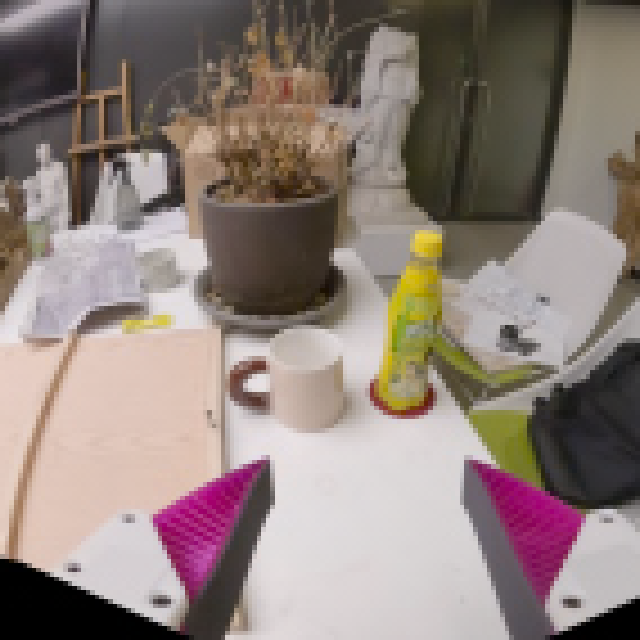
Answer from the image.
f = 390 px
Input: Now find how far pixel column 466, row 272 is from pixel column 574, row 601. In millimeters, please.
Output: About 2709 millimeters.
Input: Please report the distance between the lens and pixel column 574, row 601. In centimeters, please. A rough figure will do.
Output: About 6 centimeters.
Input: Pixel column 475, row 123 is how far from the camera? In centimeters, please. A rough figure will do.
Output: About 290 centimeters.
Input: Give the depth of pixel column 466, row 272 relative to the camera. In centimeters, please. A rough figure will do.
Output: About 256 centimeters.
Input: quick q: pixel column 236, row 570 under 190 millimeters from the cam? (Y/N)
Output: Y.
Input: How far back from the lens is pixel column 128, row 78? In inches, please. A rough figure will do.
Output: About 75 inches.
